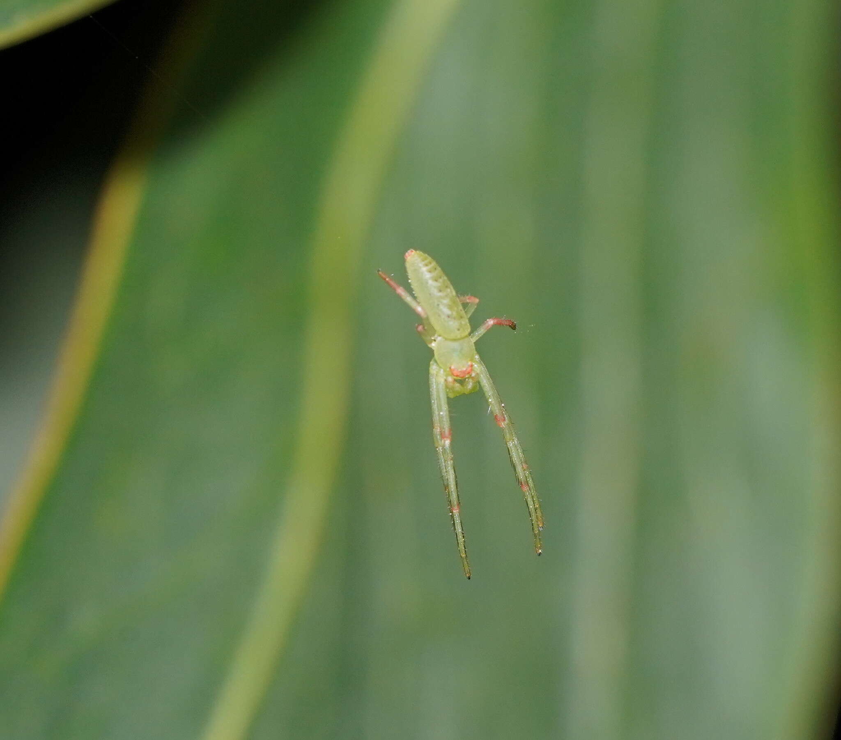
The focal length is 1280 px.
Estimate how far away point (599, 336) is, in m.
0.053
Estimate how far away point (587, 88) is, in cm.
5.5
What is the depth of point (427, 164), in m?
0.056
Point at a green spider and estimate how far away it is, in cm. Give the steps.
Location: (458, 378)
Edges: (419, 252), (538, 552)
Size in the image = sqrt((538 - 419)^2 + (552 - 252)^2) = 323 px
True size: about 1.5 cm
Distance = focal length * true size / size in the image = 1280 * 1.5 / 323 = 5.9 cm
